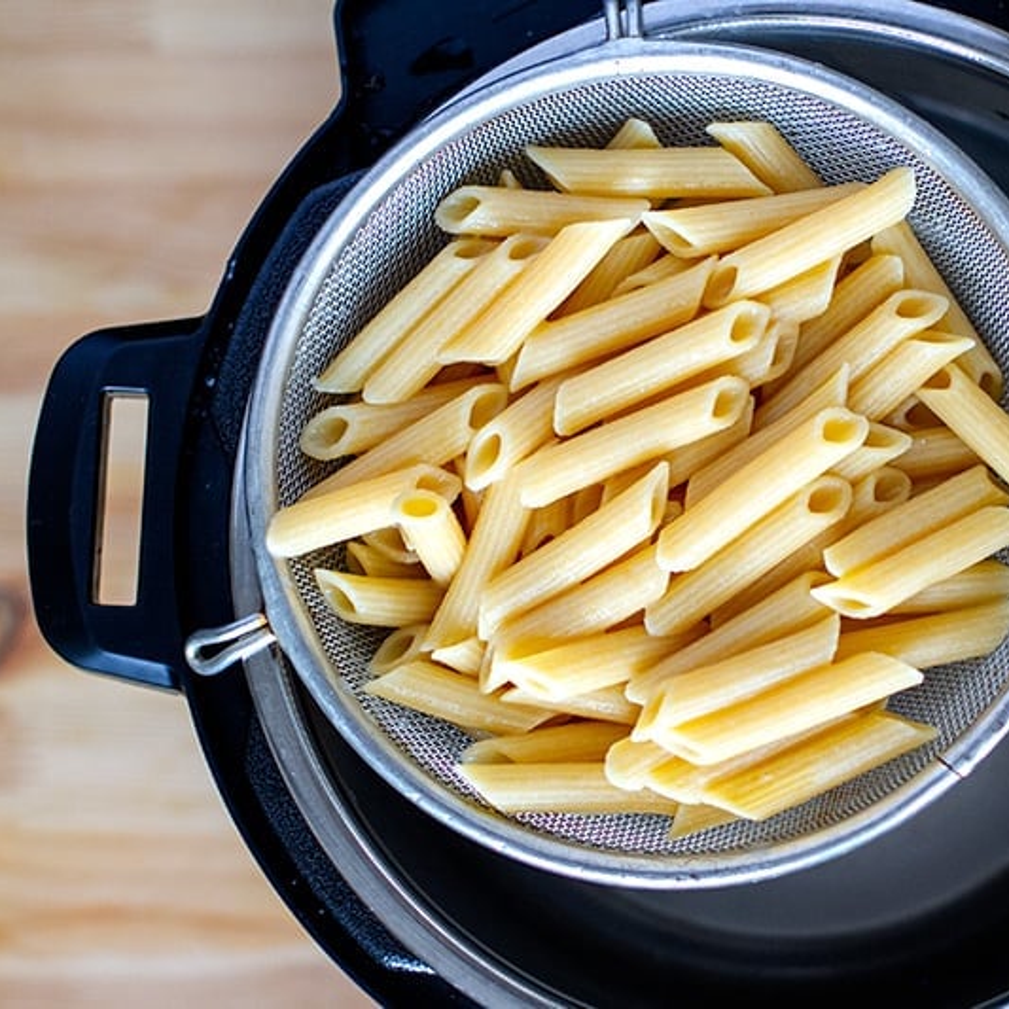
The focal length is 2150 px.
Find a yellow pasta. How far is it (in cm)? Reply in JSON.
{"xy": [648, 173], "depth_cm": 45.4}
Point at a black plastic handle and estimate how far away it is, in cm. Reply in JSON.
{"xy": [80, 500], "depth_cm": 45.8}
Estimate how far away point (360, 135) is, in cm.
47.4
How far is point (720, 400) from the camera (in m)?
0.439
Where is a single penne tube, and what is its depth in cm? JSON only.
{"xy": [788, 708], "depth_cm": 42.8}
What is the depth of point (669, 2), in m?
0.471
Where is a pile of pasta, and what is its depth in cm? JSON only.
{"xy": [671, 477], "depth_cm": 44.9}
